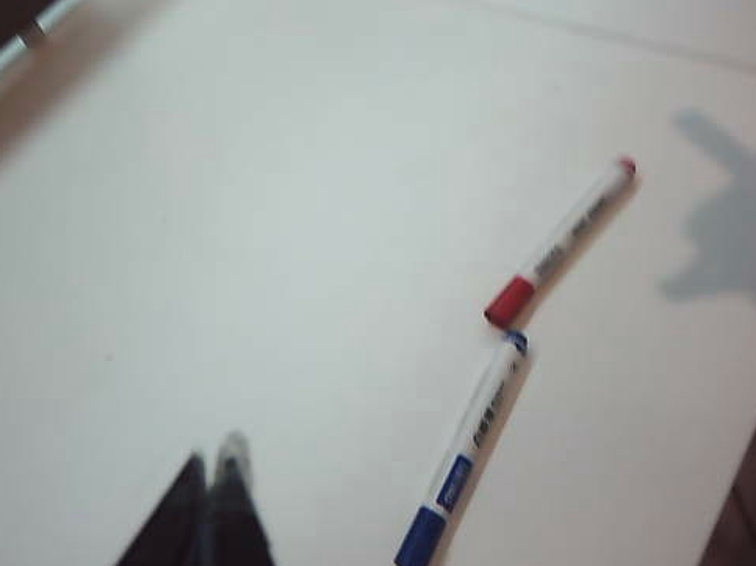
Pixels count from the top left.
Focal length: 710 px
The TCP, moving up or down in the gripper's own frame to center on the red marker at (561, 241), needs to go 0.16 m down.
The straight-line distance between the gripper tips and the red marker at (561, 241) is 0.40 m.
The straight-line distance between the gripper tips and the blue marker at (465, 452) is 0.32 m.
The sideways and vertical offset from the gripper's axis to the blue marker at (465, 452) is 0.11 m right and 0.23 m down.
